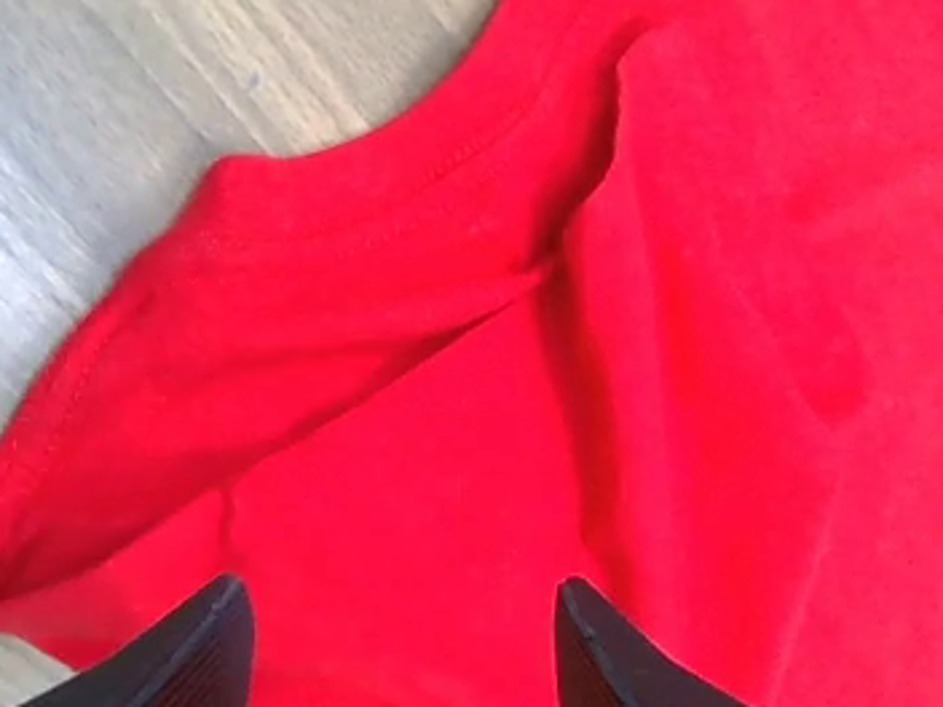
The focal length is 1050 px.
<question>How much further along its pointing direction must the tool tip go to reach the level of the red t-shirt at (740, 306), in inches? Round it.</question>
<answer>6</answer>
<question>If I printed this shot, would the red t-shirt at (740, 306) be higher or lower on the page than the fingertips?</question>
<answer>higher</answer>
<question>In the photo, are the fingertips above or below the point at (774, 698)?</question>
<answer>above</answer>
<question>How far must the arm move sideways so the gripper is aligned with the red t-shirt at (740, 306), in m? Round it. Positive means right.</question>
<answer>0.09</answer>
